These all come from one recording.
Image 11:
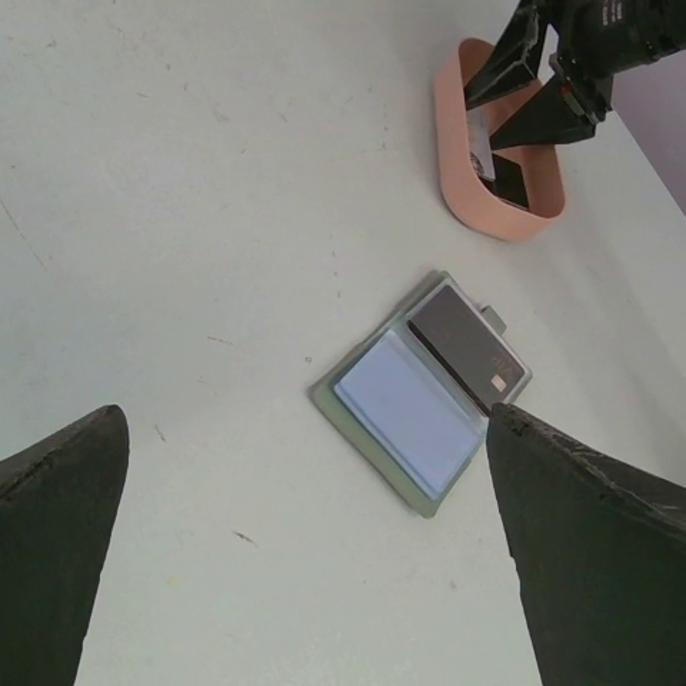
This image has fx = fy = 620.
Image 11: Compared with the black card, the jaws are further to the left in the image.
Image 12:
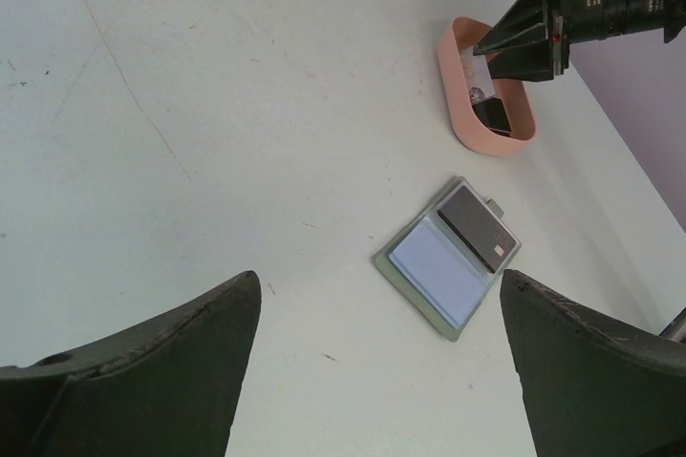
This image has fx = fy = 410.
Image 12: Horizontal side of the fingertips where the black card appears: right
